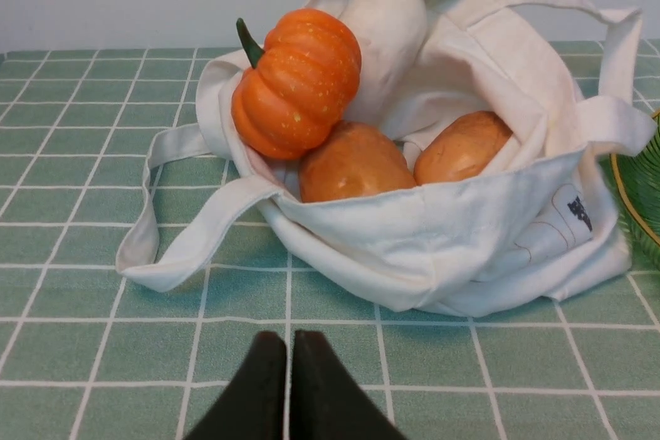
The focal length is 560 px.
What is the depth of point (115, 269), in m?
0.323
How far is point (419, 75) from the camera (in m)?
0.358
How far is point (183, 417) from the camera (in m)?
0.253
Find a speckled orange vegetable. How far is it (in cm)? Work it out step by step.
Location: (299, 83)
Opposite edges: (240, 80), (358, 88)
Span in the image = sqrt((358 - 240)^2 + (88 - 80)^2) = 118 px
True span ≈ 6.3 cm
Depth = focal length * true span / span in the image = 560 * 6.3 / 118 = 29.9 cm
